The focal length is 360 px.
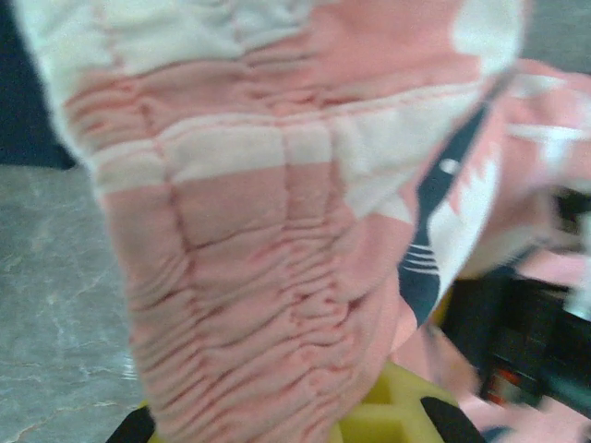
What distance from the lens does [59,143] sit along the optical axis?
216 mm

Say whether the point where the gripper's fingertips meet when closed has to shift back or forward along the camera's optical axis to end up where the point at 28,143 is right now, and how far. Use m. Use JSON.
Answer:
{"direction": "forward", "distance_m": 0.119}

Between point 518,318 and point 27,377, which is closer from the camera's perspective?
point 518,318

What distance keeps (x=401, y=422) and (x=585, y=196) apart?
20.2 cm

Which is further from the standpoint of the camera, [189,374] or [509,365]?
[509,365]

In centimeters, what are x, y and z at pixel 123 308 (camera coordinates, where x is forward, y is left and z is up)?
(25.8, 12.0, -6.2)

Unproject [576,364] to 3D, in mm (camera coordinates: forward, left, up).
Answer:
(178, -141, -70)

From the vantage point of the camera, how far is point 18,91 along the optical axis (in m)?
0.205

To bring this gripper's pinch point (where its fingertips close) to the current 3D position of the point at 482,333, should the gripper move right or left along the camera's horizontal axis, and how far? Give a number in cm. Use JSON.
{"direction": "right", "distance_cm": 11.4}

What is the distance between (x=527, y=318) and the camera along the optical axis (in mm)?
191

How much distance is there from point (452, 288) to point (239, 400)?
216mm

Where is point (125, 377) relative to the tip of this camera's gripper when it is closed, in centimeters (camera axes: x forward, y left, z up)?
(17.2, 12.3, -7.9)

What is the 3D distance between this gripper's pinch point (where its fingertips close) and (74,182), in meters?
0.219

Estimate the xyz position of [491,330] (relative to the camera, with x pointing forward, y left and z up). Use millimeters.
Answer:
(215, -120, -65)

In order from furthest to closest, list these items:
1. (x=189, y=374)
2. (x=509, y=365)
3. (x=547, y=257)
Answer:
1. (x=547, y=257)
2. (x=509, y=365)
3. (x=189, y=374)

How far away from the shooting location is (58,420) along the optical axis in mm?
263

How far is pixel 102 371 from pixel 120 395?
23 mm

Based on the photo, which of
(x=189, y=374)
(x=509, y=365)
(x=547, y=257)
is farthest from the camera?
(x=547, y=257)

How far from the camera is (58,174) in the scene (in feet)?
0.793

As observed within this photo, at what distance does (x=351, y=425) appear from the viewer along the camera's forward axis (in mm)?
57

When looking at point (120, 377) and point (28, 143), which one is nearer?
point (28, 143)

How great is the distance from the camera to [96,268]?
0.252 meters

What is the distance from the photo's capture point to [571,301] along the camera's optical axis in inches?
7.42

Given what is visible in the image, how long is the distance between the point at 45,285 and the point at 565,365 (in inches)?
12.50

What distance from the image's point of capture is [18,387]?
257 millimetres

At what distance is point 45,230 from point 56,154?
0.059 metres

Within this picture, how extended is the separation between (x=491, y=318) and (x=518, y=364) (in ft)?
0.109
